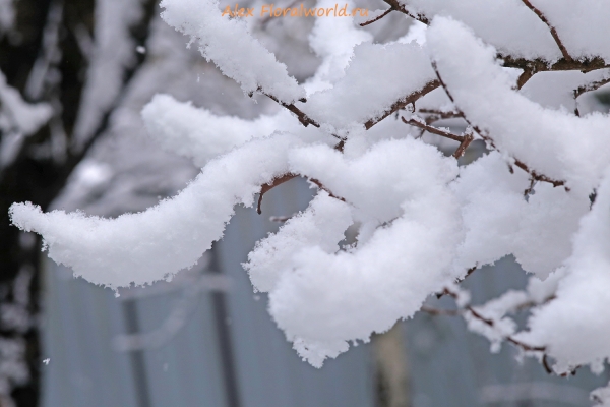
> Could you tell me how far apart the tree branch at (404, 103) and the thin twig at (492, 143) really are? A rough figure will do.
Approx. 10 cm
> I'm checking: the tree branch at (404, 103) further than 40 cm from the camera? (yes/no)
Yes
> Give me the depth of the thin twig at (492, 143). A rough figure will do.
Approx. 59 cm
